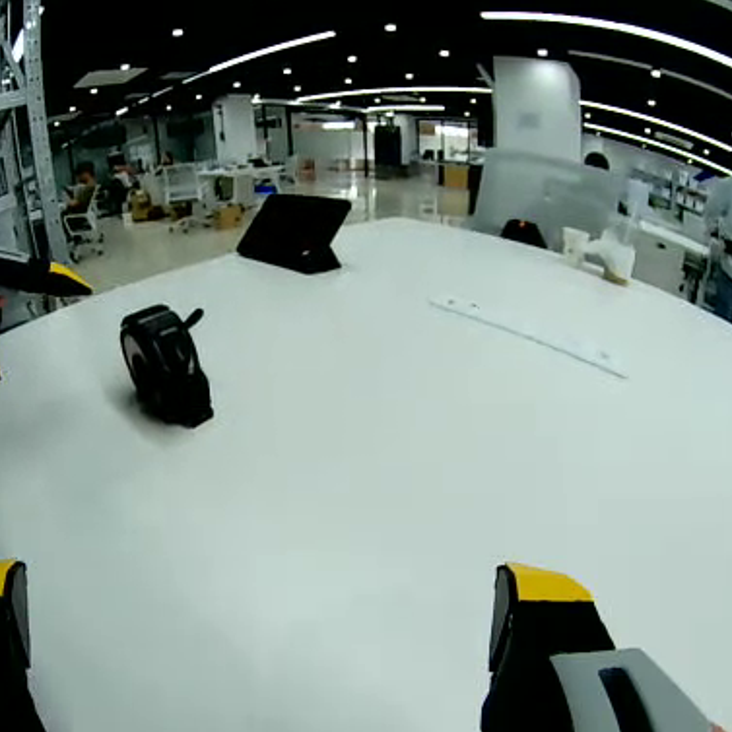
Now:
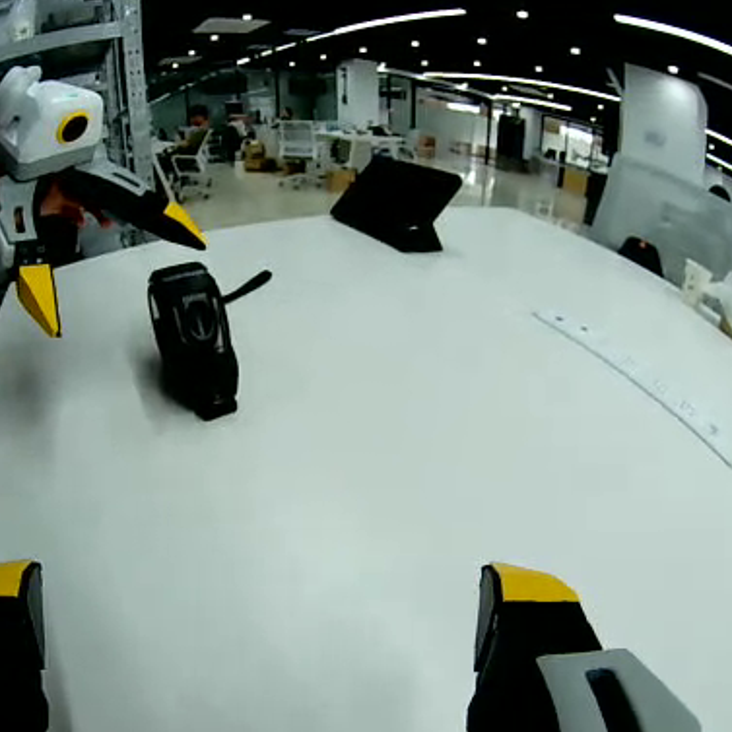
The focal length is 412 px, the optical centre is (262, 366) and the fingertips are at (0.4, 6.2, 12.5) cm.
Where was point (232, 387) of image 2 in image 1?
[207, 399]
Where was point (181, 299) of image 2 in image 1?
[158, 334]
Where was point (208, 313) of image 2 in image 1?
[183, 342]
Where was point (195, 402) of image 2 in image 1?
[180, 416]
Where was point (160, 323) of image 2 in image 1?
[140, 357]
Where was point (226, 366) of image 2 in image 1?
[198, 383]
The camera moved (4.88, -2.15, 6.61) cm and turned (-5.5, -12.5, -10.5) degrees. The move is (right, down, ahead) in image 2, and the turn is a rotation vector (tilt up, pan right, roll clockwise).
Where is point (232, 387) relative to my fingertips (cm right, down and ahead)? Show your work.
Match in image 1: (207, 399)
Lens distortion: small
Without the rotation = (207, 399) rotated by (5.5, 12.5, 10.5) degrees = (295, 357)
Shift in x = 295 − 232 = 63 px
Pixels from centre = 295 − 262 = 33 px
Depth = (focal length × move right − pixels from centre × move ahead) / shift = (412 × 4.88 − 33 × 6.61) / 63 = (2010.56 − 218.13) / 63 = 1792.43 / 63 = 28.5 cm
Right of the camera = (x − centre x) × depth / focal length = (232 − 262) × 28.5 / 412 = -2.1 cm
Down from the camera = (y − centre y) × depth / focal length = (387 − 366) × 28.5 / 412 = 1.5 cm
Offset = (right, down, depth) − fingertips = (-2.1, 1.5, 28.5) − (0.4, 6.2, 12.5) = (-2.5, -4.7, 16.0) cm
Between the fingers? no
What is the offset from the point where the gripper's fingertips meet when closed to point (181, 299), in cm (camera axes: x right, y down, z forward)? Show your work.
Match in image 1: (158, 334)
Lens distortion: small
Without the rotation = (158, 334) rotated by (5.5, 12.5, 10.5) degrees = (260, 285)
Shift in x = 260 − 181 = 79 px
Pixels from centre = 260 − 262 = -2 px
Depth = (focal length × move right − pixels from centre × move ahead) / shift = (412 × 4.88 − (-2) × 6.61) / 79 = (2010.56 − (-13.22)) / 79 = 2023.78 / 79 = 25.6 cm
Right of the camera = (x − centre x) × depth / focal length = (181 − 262) × 25.6 / 412 = -5.0 cm
Down from the camera = (y − centre y) × depth / focal length = (299 − 366) × 25.6 / 412 = -4.2 cm
Offset = (right, down, depth) − fingertips = (-5.0, -4.2, 25.6) − (0.4, 6.2, 12.5) = (-5.4, -10.4, 13.1) cm
Between the fingers? no
